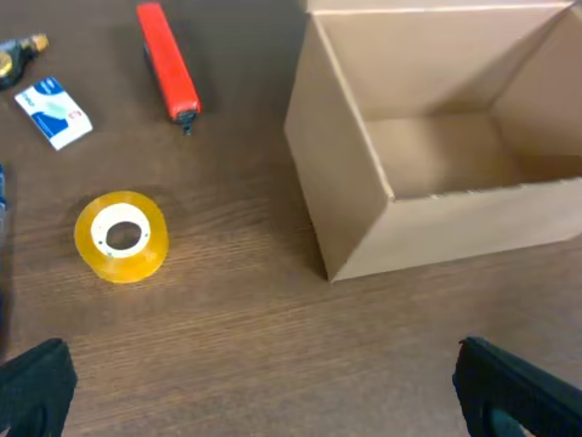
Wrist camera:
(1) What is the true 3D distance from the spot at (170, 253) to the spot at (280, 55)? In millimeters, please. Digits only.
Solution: 211
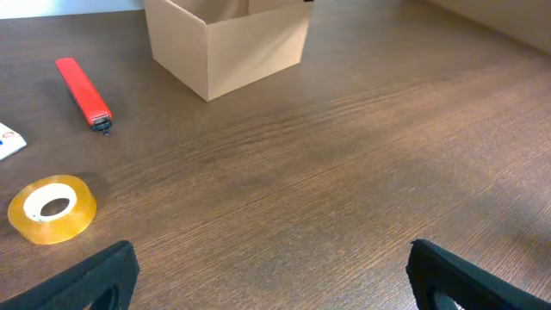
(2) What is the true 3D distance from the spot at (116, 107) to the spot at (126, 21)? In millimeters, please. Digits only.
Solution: 253
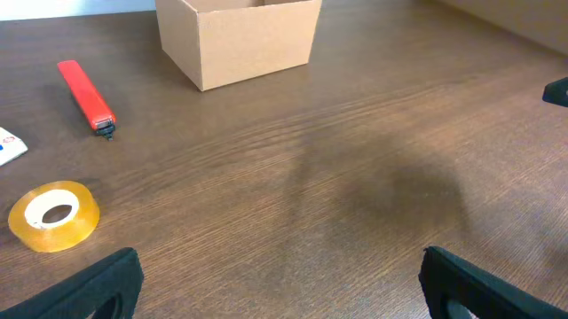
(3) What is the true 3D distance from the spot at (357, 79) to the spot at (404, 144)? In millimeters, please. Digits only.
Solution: 154
